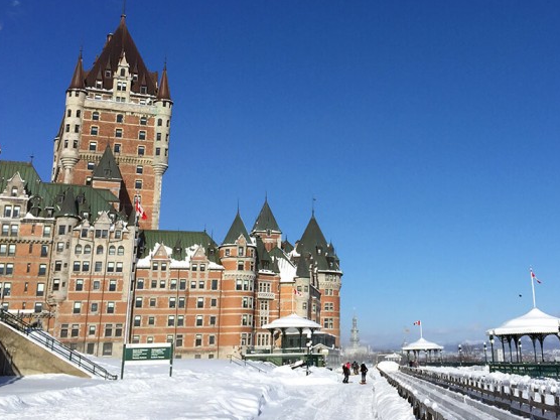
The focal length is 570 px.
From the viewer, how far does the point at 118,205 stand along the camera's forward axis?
247 ft

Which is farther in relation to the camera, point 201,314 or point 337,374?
point 201,314

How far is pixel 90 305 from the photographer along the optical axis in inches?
2660

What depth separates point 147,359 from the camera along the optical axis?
115ft

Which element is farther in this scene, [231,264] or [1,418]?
[231,264]

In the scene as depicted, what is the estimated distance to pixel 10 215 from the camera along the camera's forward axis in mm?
65437

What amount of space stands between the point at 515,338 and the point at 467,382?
19480 mm

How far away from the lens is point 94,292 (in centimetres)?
6790

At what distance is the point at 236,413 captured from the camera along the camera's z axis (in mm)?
22685

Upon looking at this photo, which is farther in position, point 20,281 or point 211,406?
point 20,281

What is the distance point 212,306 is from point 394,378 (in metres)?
42.4

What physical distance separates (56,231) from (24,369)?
3102cm

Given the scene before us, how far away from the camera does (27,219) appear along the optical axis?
6596cm

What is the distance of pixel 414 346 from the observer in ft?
208

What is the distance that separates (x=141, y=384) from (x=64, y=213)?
135ft

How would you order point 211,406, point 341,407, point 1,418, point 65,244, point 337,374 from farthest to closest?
1. point 65,244
2. point 337,374
3. point 341,407
4. point 211,406
5. point 1,418

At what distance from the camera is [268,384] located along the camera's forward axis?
36.1 meters

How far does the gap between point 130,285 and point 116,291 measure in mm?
1774

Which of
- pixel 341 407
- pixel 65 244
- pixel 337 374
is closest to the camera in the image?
pixel 341 407

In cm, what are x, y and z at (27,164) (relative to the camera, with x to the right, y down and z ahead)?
(-3212, -578, 7297)

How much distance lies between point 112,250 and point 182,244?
35.8 ft

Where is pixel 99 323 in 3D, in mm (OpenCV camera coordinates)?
(-21313, 13424, 67774)

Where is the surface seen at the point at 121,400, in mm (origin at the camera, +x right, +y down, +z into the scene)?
(-6810, 8180, 24731)
